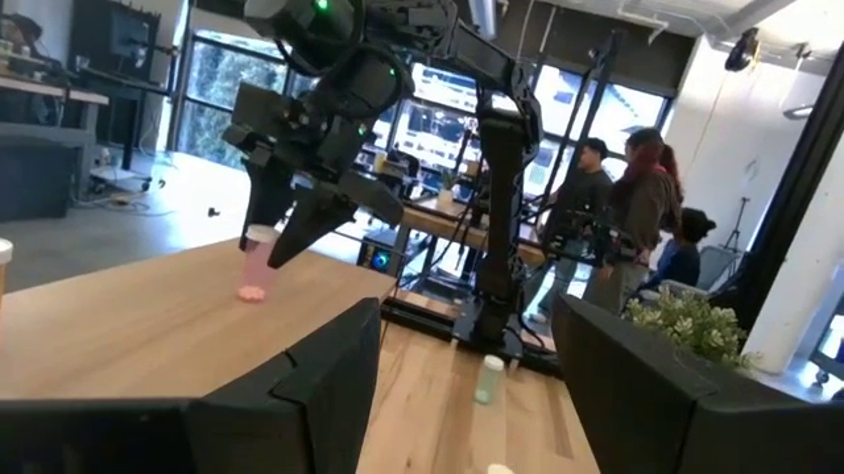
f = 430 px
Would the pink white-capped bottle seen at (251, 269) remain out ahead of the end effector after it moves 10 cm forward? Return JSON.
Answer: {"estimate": true}
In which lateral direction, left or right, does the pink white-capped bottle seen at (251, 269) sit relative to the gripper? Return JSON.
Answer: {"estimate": "left"}
